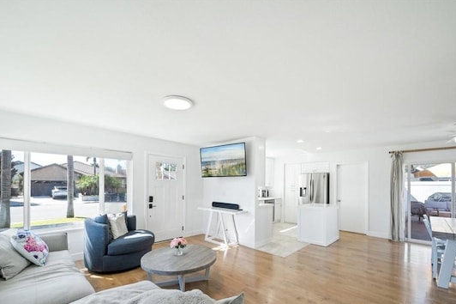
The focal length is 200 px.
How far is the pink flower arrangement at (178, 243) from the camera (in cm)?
266.6
